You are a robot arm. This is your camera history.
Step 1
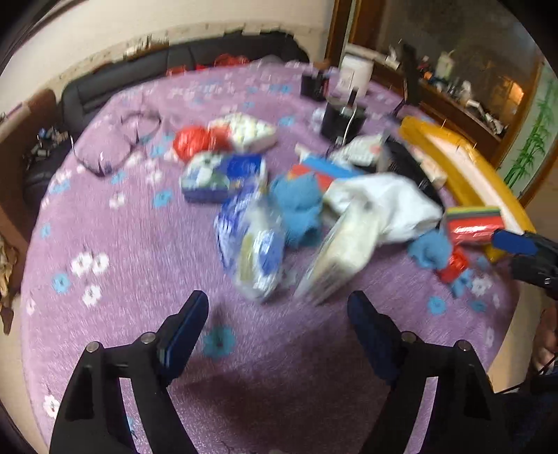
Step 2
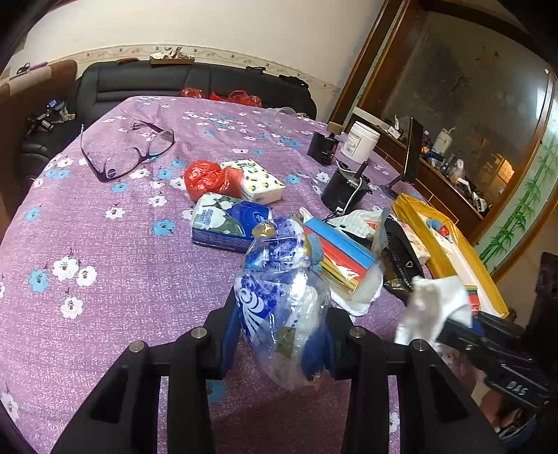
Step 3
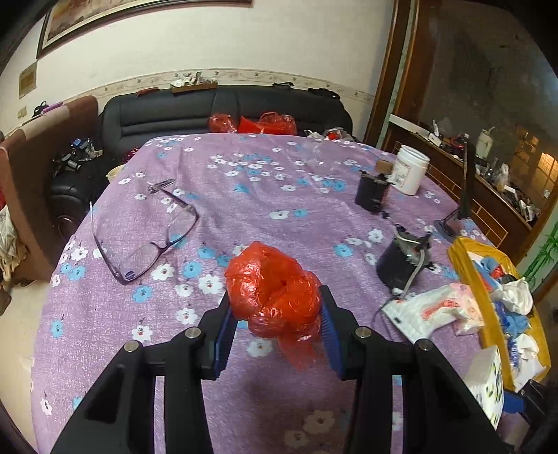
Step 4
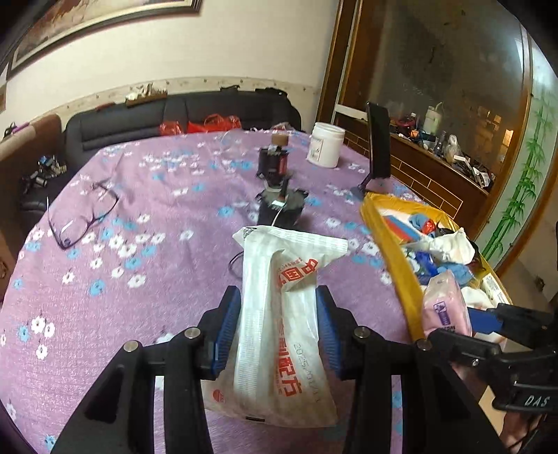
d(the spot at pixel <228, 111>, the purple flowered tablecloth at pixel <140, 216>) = 134.3 centimetres
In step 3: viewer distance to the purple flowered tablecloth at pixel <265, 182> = 38.4 centimetres
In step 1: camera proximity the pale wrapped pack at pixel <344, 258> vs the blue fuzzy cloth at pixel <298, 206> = the pale wrapped pack
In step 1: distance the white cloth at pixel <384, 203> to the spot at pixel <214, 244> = 13.4 centimetres
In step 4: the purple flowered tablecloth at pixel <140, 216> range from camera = 27.6 centimetres
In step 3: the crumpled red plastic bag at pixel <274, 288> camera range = 9.5 centimetres
